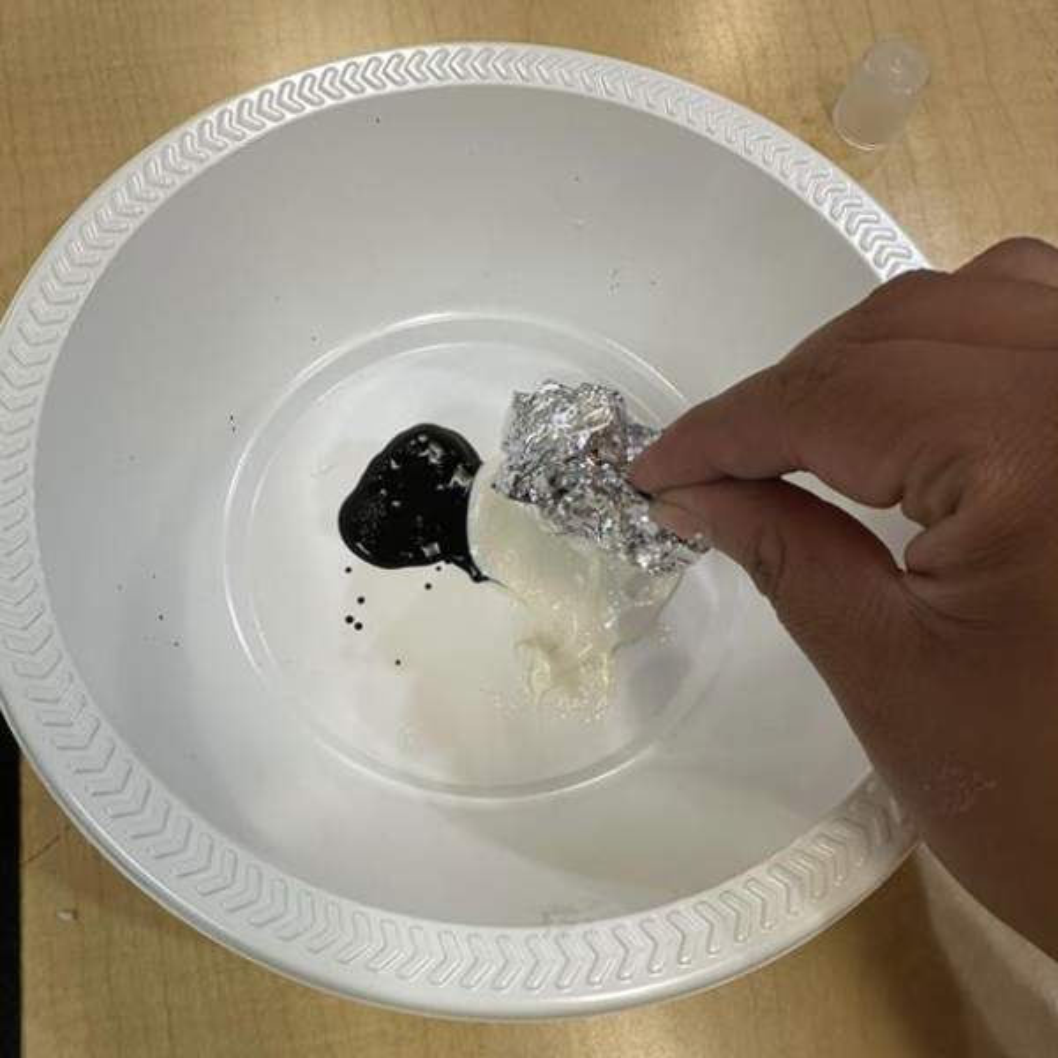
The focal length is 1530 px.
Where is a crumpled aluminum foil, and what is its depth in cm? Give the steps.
Position in the image: (586, 473)
Endpoints: (519, 394), (670, 572)
Size in the image = √((670 - 519)² + (572 - 394)²) = 233 px
Real size ≈ 3.8 cm
Depth = focal length × real size / size in the image = 1530 × 3.8 / 233 = 25.0 cm
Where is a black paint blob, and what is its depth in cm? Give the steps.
Position in the image: (415, 503)
Endpoints: (378, 565), (454, 431)
Size in the image = √((454 - 378)² + (565 - 431)²) = 154 px
Real size ≈ 2.8 cm
Depth = focal length × real size / size in the image = 1530 × 2.8 / 154 = 27.8 cm
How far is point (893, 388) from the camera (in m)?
0.177
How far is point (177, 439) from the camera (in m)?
0.261
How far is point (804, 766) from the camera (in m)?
0.226
